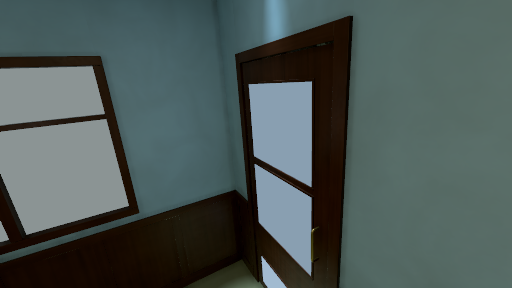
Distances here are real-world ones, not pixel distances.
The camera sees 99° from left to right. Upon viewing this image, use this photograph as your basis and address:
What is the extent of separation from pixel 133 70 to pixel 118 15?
35.4cm

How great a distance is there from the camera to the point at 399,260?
0.800 metres

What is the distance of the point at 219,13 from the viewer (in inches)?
68.92

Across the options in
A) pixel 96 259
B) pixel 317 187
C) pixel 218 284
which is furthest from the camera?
pixel 218 284

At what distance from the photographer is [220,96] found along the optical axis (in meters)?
1.938

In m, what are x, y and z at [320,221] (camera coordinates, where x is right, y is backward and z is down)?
(0.340, -1.151, 0.409)

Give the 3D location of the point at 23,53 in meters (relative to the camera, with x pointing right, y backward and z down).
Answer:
(-1.381, -1.296, -0.538)

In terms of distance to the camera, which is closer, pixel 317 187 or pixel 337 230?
pixel 337 230

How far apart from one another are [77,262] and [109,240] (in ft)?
0.806

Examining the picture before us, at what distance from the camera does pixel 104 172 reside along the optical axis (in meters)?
1.671

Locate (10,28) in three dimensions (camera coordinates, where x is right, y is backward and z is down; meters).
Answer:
(-1.407, -1.250, -0.662)

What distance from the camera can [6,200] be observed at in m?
1.393

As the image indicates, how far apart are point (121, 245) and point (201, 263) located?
783 mm

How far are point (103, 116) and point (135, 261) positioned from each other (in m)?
1.246

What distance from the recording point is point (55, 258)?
158.4 centimetres

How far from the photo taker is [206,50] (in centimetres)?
179.7

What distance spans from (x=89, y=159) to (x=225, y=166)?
1.064 metres

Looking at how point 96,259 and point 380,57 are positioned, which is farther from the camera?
point 96,259

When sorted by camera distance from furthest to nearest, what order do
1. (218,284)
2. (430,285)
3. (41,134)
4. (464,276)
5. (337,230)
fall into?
(218,284)
(41,134)
(337,230)
(430,285)
(464,276)

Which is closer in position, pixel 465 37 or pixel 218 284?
pixel 465 37

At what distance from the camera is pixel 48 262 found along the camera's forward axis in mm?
1568

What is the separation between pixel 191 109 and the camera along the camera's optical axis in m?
1.839

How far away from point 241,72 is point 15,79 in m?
1.398
